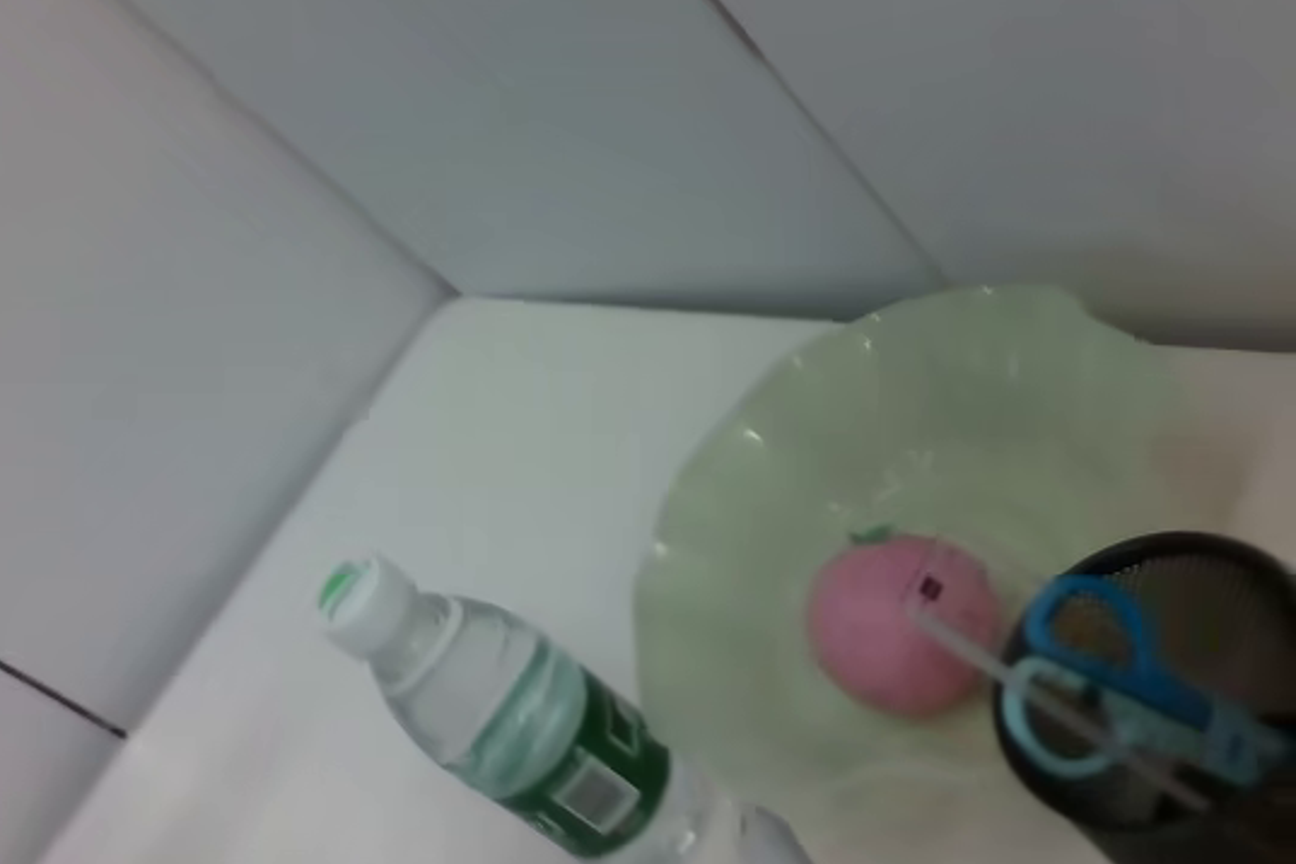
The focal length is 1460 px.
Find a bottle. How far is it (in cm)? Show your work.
Pixel: (488, 696)
Edges: (465, 780), (556, 649)
Span in the image = √((556 - 465)² + (780 - 649)²) = 160 px
Actual span ≈ 5.6 cm
Distance = focal length · actual span / span in the image = 1460 · 5.6 / 160 = 51.1 cm
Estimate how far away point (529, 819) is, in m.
0.53
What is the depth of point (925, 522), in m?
0.58
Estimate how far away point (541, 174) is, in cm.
76.0
